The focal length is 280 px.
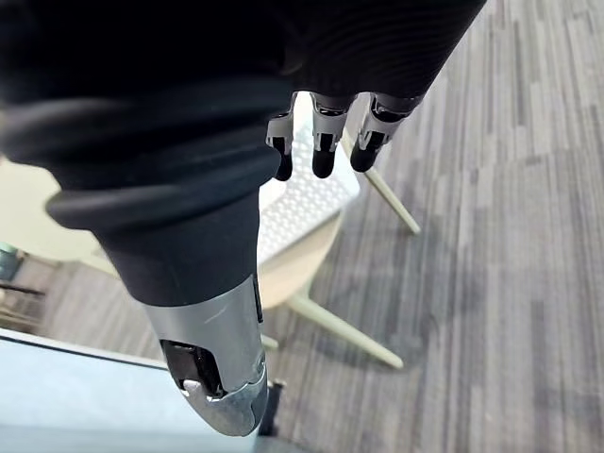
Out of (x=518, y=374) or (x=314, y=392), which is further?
(x=314, y=392)

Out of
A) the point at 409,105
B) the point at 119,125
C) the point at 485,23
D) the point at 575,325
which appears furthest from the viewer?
the point at 485,23

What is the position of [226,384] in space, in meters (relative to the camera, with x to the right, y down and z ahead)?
(-0.022, 0.046, 0.091)

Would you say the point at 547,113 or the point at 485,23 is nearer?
the point at 547,113

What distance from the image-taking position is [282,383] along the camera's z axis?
0.82 m

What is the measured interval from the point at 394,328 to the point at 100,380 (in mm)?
615

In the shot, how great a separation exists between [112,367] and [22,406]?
0.432ft

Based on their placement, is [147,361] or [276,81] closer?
[276,81]

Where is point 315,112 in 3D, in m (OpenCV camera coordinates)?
(0.009, -0.057, 0.129)

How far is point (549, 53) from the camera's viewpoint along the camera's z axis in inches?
30.78

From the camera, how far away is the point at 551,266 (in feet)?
1.85

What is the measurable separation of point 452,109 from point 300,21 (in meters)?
1.04

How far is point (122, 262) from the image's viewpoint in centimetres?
7.0

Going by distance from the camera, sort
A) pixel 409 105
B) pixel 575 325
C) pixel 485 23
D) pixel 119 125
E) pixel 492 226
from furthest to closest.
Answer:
1. pixel 485 23
2. pixel 492 226
3. pixel 575 325
4. pixel 409 105
5. pixel 119 125

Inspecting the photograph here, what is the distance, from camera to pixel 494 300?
59.6 cm

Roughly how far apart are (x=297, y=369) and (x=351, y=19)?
861 millimetres

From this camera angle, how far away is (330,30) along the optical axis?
68mm

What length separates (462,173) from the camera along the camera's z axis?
78.0cm

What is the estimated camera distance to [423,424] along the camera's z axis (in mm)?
571

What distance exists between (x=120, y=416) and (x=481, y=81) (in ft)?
4.09

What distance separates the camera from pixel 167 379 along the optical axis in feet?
1.93

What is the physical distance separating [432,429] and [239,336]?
0.65 meters

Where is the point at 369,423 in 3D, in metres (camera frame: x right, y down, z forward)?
(0.161, 0.405, 0.632)
